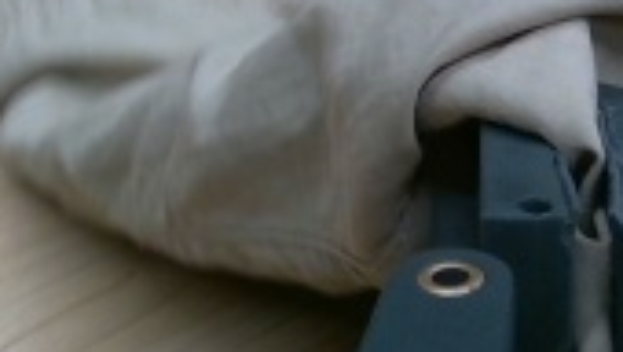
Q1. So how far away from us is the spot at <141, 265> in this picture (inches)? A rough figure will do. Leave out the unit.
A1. 11

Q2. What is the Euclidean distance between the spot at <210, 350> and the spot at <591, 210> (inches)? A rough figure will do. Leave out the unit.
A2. 7

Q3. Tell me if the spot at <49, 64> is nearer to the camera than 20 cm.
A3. No.

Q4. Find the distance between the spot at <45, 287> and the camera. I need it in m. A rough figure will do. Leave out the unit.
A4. 0.28

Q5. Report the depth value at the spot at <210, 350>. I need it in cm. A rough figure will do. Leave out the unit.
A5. 26

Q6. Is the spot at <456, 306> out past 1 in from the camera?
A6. Yes.

